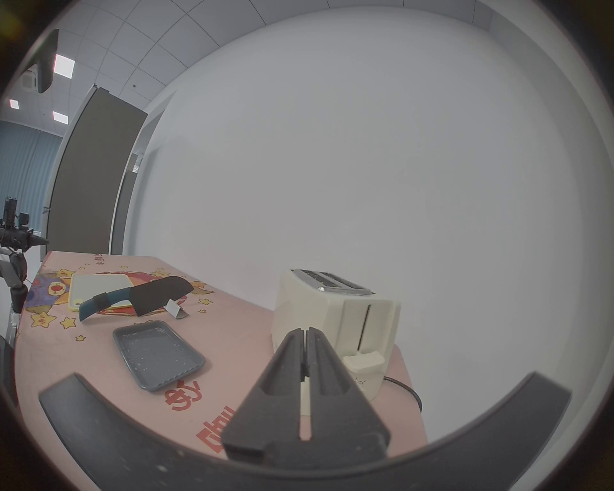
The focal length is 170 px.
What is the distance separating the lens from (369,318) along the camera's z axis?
177mm

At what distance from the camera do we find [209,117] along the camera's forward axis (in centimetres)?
69.9

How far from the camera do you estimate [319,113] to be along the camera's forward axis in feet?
1.55

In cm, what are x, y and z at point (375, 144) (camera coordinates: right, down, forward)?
(19.6, -28.7, 41.4)

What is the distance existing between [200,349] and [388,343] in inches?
11.69

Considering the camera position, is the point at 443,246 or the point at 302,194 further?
the point at 302,194

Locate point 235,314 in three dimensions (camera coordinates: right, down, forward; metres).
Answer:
(-0.189, 0.184, 0.401)

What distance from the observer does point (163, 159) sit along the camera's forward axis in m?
0.85

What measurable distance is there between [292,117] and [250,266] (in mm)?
541

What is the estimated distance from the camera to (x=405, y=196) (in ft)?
1.24

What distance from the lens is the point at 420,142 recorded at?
369mm

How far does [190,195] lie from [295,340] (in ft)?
2.77

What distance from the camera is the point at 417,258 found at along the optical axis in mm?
355

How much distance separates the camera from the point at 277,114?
0.54m

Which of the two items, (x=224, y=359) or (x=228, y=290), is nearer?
(x=224, y=359)

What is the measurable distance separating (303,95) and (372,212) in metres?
0.53

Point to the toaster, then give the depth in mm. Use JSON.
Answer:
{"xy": [331, 312], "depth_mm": 155}

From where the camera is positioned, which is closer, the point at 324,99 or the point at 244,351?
the point at 244,351
